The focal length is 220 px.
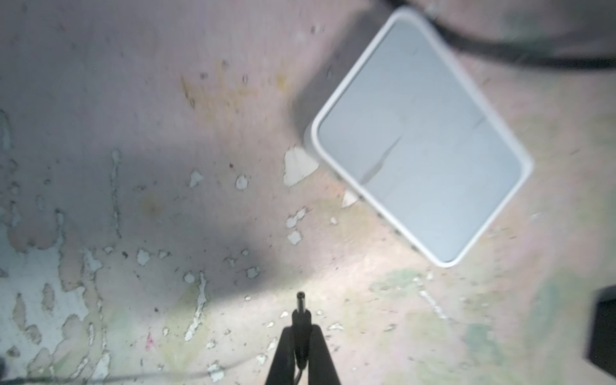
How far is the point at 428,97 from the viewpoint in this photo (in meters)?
0.10

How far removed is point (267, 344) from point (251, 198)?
0.278ft

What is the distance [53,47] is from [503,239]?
26.3 cm

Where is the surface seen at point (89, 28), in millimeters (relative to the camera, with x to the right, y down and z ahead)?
(-91, -74, 94)

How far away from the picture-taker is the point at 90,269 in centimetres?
11.1

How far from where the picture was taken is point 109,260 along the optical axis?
11.1 cm

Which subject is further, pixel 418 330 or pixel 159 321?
pixel 418 330

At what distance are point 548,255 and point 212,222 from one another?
0.23m

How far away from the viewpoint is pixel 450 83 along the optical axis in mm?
99

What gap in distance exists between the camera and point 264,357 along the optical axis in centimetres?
13.4

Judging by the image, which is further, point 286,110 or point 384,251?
point 384,251

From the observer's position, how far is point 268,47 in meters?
0.10

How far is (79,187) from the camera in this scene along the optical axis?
0.10 metres

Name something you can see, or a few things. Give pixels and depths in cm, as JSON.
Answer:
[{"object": "plug", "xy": [300, 312], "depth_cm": 9.5}, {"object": "switch", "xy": [419, 140], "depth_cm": 10.1}]

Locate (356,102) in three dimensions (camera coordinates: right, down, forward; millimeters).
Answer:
(25, -44, 94)

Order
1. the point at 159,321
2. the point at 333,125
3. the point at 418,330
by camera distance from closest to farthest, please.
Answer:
the point at 333,125 < the point at 159,321 < the point at 418,330

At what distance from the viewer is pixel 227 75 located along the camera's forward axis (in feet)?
0.34
